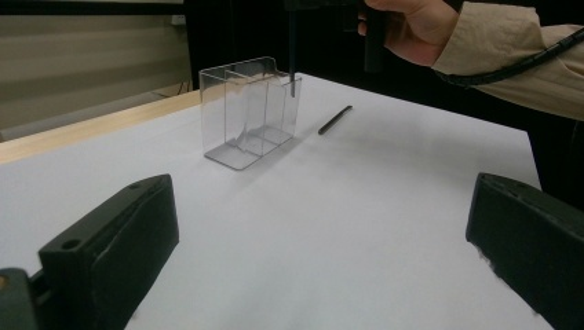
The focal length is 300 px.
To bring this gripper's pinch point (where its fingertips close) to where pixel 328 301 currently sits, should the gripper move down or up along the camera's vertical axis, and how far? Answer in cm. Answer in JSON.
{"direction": "down", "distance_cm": 8.9}

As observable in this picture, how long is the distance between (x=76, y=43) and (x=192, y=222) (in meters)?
1.404

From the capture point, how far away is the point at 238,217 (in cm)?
27.2

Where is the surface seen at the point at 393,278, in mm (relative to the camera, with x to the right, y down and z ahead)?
(79, 89, 234)

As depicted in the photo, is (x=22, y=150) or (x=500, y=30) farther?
(x=22, y=150)

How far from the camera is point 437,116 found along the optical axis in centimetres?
58.0

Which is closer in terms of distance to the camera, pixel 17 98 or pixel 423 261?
pixel 423 261

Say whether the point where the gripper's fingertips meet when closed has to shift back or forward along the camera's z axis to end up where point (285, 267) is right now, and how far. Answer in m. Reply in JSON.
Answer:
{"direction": "forward", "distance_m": 0.118}

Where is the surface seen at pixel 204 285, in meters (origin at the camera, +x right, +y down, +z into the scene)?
(-0.062, 0.084, 0.209)

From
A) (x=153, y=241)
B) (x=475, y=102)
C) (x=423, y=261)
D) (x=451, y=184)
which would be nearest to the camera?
(x=153, y=241)

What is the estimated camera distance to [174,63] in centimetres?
169.3

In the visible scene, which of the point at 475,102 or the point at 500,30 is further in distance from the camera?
the point at 475,102

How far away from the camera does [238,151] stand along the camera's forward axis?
13.25 inches

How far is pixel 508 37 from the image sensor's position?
315 millimetres

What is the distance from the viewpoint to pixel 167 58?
1.647 metres

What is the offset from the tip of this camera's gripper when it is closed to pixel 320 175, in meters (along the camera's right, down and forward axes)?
(0.023, 0.004, 0.238)

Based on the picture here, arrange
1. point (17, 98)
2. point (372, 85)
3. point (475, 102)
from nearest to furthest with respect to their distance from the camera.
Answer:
point (475, 102) → point (372, 85) → point (17, 98)

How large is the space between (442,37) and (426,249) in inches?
9.20

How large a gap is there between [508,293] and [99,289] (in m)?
0.284

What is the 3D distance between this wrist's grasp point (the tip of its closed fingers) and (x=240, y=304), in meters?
0.130

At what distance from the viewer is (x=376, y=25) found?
0.360 meters

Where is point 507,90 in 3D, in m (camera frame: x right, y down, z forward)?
(0.248, -0.087, 0.342)

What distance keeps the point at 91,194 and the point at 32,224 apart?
4.9 centimetres

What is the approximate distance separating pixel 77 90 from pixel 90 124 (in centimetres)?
114.1

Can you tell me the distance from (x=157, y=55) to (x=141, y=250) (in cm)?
177.0

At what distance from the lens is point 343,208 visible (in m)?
0.302

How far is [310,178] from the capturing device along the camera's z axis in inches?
13.51
